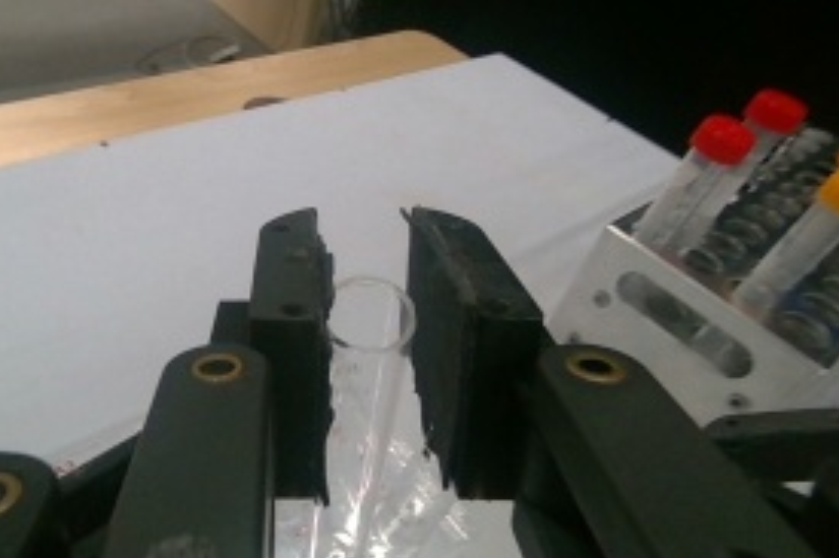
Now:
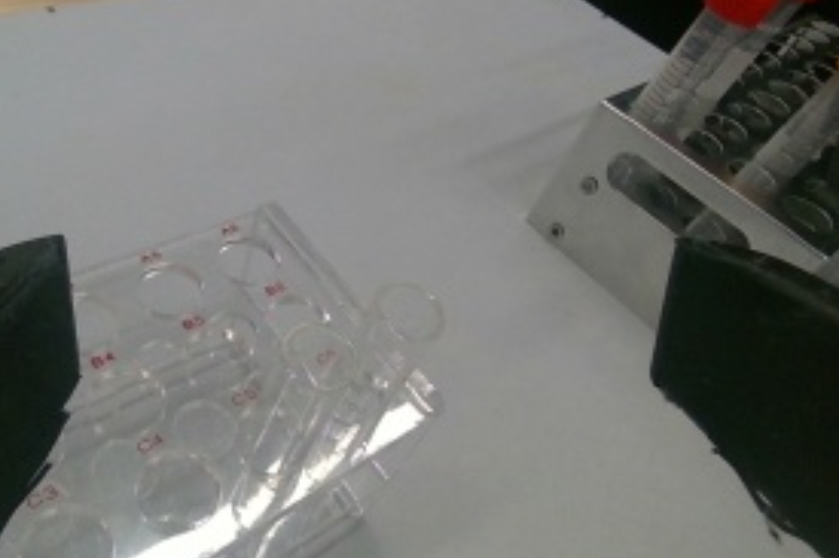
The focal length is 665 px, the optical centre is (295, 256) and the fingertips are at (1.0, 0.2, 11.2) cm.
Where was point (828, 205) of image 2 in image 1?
[825, 319]
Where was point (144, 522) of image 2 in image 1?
out of view
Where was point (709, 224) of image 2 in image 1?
[715, 334]
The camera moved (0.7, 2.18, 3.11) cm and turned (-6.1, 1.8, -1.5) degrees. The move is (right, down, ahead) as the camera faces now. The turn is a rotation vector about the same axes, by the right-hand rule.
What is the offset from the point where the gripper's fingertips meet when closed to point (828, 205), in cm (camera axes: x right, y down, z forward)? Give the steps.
In image 1: (825, 319)
Lens distortion: small
Without the rotation = (825, 319) rotated by (6.1, -1.8, 1.5) degrees = (788, 261)
Shift in y = 261 - 205 = 56 px
Pixels from centre = 261 - 256 = 5 px
Depth = (focal length * move down - pixels from centre * move ahead) / shift = (665 * 2.18 - 5 * 3.11) / 56 = (1449.7 - 15.55) / 56 = 1434.15 / 56 = 25.6 cm
Right of the camera ~ 20.8 cm
Down from the camera ~ -2.0 cm
Offset = (right, down, depth) - fingertips = (20.8, -2.0, 25.6) - (1.0, 0.2, 11.2) = (19.8, -2.2, 14.4) cm
Between the fingers? no
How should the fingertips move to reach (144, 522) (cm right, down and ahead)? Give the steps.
In image 1: out of view, so can't triangulate
Estimated depth ~ 13.3 cm
Right of the camera = (x - centre x) * depth / focal length = (144 - 295) * 13.3 / 665 = -3.0 cm
Down from the camera = (y - centre y) * depth / focal length = (522 - 256) * 13.3 / 665 = 5.3 cm
Offset = (right, down, depth) - fingertips = (-3.0, 5.3, 13.3) - (1.0, 0.2, 11.2) = (-4.0, 5.1, 2.1) cm
Between the fingers? no
